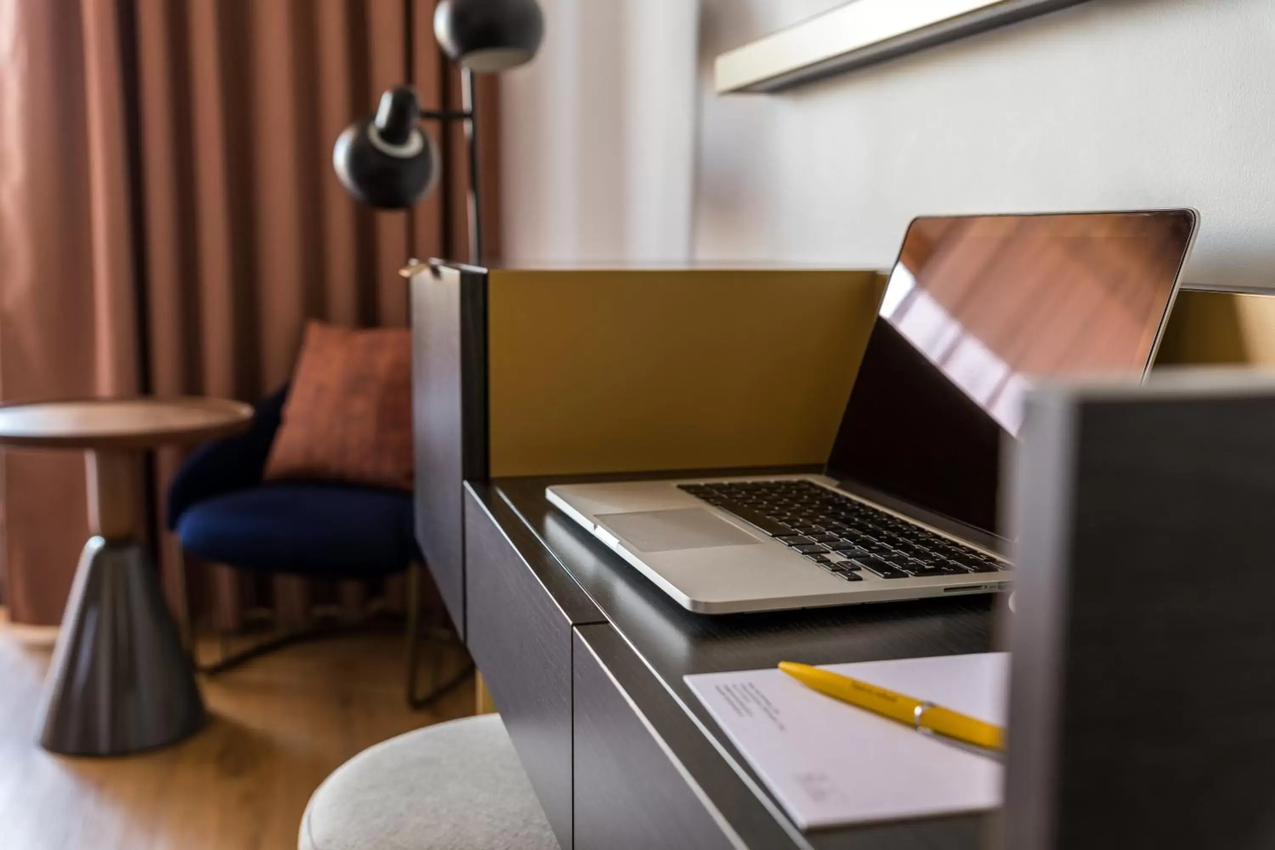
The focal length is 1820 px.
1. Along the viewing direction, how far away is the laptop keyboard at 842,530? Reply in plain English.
It's 3.9 feet away.
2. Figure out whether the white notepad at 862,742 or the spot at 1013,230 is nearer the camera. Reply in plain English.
Closer: the white notepad at 862,742
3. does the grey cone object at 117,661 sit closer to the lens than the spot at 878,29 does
Nope
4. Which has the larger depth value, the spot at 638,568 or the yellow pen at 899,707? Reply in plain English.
It would be the spot at 638,568.
